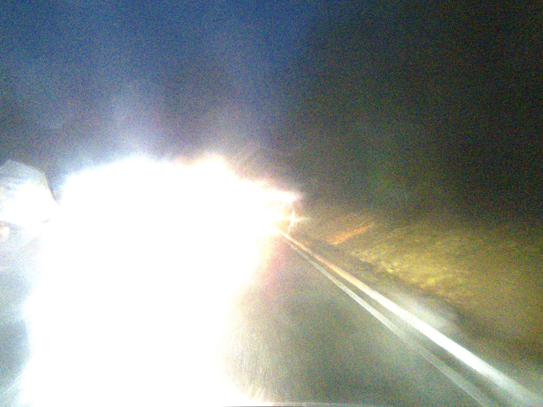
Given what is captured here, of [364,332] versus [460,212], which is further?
[460,212]

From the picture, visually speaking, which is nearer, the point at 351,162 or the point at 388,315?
the point at 388,315

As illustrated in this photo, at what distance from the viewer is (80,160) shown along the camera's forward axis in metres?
57.1

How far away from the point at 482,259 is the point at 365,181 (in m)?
20.7

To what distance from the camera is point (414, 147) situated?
21944 mm

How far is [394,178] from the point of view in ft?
80.2

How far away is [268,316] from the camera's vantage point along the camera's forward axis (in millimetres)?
7572

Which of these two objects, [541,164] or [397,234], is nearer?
[541,164]

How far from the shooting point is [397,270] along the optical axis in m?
11.8

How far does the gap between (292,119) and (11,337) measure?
43423 mm

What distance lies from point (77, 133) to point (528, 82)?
51.2 metres

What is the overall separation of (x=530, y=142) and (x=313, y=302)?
29.7 feet

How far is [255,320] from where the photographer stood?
735 cm

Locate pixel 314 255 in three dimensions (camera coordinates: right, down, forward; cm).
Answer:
(134, 154, 1717)

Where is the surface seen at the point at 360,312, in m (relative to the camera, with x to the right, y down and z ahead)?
(1.30, 1.52, 7.99)

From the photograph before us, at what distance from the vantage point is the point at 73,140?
56.7m

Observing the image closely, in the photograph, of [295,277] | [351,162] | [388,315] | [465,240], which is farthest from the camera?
[351,162]

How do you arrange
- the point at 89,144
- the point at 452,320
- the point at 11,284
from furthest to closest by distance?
the point at 89,144, the point at 11,284, the point at 452,320

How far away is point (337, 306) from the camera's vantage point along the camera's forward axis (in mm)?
8499

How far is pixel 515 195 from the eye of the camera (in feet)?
41.9

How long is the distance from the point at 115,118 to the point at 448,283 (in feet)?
175

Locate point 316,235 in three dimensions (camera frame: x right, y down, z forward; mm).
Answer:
(2162, 1461, 26255)

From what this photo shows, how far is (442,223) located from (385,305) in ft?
21.5
